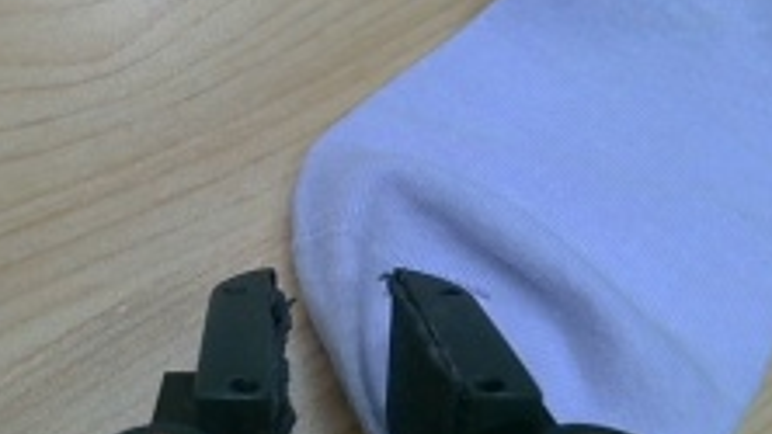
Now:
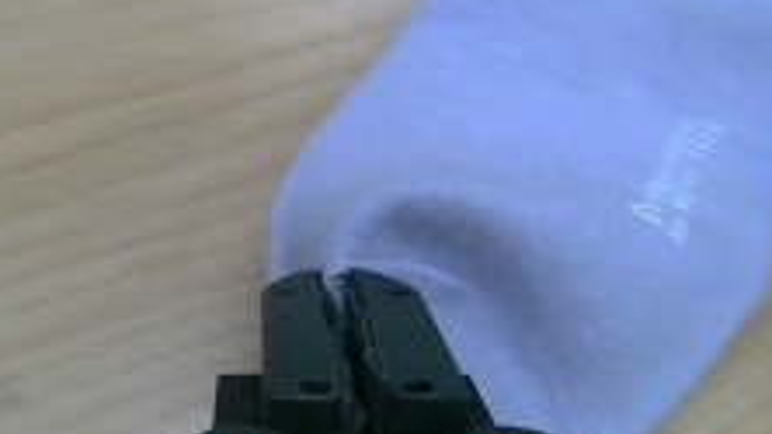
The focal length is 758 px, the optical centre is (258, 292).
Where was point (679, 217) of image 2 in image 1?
moved
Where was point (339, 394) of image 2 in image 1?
on the gripper
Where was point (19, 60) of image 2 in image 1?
out of view
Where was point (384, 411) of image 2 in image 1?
on the gripper
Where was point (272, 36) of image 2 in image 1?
out of view
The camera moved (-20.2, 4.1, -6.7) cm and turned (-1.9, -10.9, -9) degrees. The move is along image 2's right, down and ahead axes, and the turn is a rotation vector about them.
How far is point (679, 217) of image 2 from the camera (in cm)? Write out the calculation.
Match in image 1: it moved, so can't triangulate
Depth by eye ~ 14.3 cm
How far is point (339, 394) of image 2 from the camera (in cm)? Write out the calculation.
Match in image 1: it moves with the camera, so can't triangulate
Depth by eye ~ 7.7 cm
